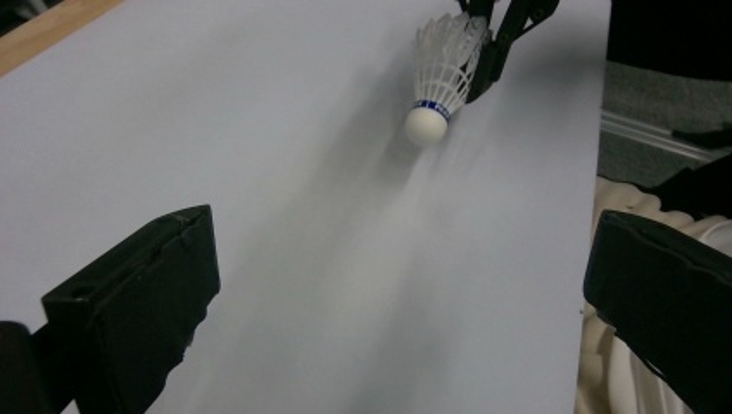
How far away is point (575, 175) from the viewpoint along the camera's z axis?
28.7cm

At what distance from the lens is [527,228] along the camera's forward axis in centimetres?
25.8

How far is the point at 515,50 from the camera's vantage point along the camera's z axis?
0.378m

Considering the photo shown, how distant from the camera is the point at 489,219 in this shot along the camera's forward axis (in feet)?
0.858

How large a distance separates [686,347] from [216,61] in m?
0.383

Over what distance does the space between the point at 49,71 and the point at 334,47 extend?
10.08 inches

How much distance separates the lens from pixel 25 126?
294mm

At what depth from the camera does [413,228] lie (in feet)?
0.838

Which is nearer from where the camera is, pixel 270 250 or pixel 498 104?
pixel 270 250

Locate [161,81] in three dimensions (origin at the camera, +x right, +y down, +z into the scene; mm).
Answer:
(-182, -112, 331)

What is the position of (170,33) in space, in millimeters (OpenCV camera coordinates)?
(-196, -174, 371)

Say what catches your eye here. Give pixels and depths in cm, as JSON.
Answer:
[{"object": "shuttlecock", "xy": [439, 69], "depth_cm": 23.6}]

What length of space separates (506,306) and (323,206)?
0.136m

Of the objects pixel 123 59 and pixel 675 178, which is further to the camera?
pixel 675 178

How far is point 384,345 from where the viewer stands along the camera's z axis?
8.34 inches

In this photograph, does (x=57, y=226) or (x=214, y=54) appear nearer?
(x=57, y=226)

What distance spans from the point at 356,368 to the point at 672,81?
164.8cm

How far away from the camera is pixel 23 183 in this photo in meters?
0.265
